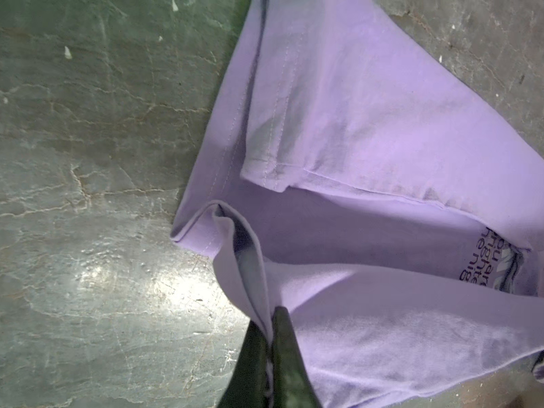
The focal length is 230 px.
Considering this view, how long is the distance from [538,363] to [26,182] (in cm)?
71.9

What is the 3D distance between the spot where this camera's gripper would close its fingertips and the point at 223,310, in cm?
7.7

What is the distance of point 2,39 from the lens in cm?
9.3

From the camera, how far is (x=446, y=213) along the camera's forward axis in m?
0.216

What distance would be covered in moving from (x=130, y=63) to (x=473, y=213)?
30.6 centimetres

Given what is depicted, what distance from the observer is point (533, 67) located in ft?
0.737

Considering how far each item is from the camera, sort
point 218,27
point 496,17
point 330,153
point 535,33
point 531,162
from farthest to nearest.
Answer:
point 531,162 > point 535,33 > point 496,17 > point 330,153 > point 218,27

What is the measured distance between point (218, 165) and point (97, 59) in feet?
0.239

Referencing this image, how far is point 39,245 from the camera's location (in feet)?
0.378

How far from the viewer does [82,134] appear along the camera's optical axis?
0.362 feet

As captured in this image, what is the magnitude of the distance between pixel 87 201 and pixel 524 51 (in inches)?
14.81

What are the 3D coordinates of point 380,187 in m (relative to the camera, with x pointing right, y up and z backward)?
(0.082, 0.012, -0.172)

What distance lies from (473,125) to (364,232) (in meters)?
0.143

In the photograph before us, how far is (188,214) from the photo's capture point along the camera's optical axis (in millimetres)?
135

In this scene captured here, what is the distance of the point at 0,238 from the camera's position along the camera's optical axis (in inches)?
4.29

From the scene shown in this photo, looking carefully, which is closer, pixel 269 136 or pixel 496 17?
pixel 269 136

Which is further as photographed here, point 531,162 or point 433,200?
point 531,162

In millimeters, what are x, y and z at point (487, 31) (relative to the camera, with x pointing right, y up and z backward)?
(184, 138, -191)

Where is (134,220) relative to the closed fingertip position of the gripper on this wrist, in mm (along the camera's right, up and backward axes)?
(-76, 39, -32)

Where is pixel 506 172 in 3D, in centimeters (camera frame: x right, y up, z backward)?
(24.5, 3.1, -23.9)

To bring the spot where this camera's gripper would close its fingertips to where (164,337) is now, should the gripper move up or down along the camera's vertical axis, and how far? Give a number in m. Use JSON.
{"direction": "down", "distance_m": 0.034}

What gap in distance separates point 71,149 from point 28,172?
0.021 meters

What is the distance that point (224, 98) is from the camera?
0.126 metres

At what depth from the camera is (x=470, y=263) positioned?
25.2cm

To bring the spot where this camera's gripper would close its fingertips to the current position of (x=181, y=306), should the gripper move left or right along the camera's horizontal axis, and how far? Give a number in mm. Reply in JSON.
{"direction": "left", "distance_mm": 58}

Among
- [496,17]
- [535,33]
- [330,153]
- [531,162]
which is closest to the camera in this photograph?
[330,153]

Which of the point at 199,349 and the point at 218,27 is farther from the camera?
the point at 199,349
